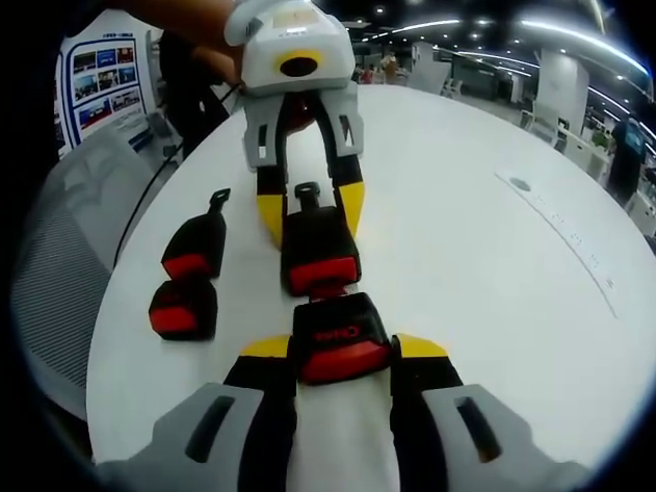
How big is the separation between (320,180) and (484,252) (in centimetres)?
20.7

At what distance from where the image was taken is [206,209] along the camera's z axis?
0.836 feet

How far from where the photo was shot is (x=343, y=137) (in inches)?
6.33

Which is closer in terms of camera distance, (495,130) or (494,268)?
(494,268)

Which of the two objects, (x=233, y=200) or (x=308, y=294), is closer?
(x=308, y=294)

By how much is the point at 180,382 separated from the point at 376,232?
0.205 m

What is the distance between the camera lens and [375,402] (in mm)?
99

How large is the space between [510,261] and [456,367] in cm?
12.1

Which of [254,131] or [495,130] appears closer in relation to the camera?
[254,131]

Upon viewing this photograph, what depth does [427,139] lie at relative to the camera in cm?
36.8

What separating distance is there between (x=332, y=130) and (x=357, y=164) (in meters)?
0.035

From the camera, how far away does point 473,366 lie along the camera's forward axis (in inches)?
4.00

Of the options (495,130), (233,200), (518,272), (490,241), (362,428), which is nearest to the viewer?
(362,428)

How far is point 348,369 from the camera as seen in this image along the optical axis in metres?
0.102

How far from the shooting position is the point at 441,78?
3.201 ft

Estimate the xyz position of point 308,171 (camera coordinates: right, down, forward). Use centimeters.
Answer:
(-2.8, -10.4, 29.4)

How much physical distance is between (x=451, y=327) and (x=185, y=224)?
244mm

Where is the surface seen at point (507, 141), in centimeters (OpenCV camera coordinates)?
(48.2, -28.0, 39.2)

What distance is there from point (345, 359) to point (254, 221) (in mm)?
173

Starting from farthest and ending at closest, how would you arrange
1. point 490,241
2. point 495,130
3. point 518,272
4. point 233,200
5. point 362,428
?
point 495,130, point 233,200, point 490,241, point 518,272, point 362,428

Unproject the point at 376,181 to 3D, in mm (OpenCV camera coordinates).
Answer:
(60, -80, 260)

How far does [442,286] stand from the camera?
0.486ft

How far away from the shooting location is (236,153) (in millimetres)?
399
